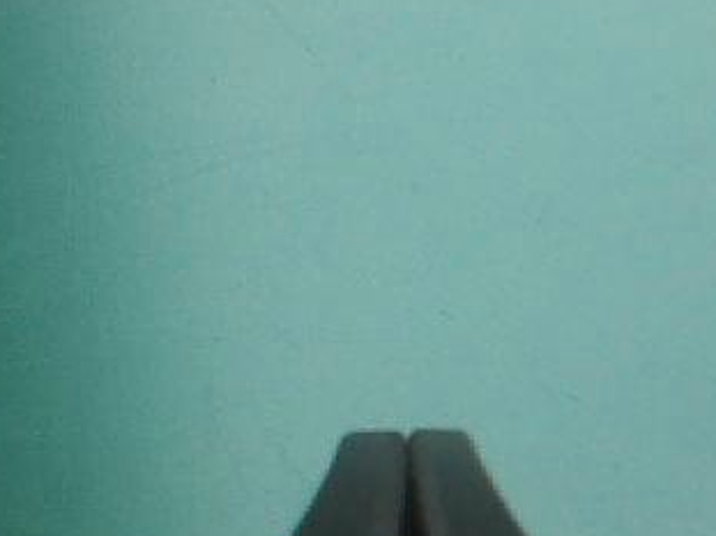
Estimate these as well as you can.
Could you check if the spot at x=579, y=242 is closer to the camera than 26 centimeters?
no
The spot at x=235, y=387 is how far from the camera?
34 centimeters from the camera.
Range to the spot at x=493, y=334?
Its depth is about 36 centimeters.
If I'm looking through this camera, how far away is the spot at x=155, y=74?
About 38 centimeters from the camera.
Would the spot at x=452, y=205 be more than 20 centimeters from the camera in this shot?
yes
